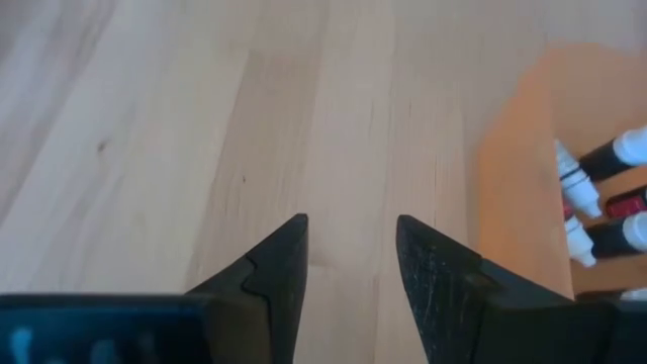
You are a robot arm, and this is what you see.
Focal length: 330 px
Has the bottles at column 598, row 161 got more than 300 mm of space between it and the camera? (yes/no)
no
How much farther away does the surface at column 261, row 18 sit than the surface at column 591, row 261? In millimeters, please. A rough figure will do.
61
distance camera the surface at column 414, row 126
In millimeters, please. A rough figure will do.
201
How far are the bottles at column 598, row 161 and the surface at column 360, row 331 from each other? In millimeters, please. A rough figure will do.
164
distance camera the surface at column 64, row 48
In millimeters, please. A rough figure will do.
198
If I'm looking through this camera, how far away is the surface at column 23, row 200? In millimeters, please. A rough figure will do.
159
Identify the one closer to the camera: the surface at column 244, row 58 or the surface at column 360, row 331.
surface at column 360, row 331
From the surface at column 591, row 261, how far is the surface at column 244, row 58? In millimeters, please. A rough figure will do.
227
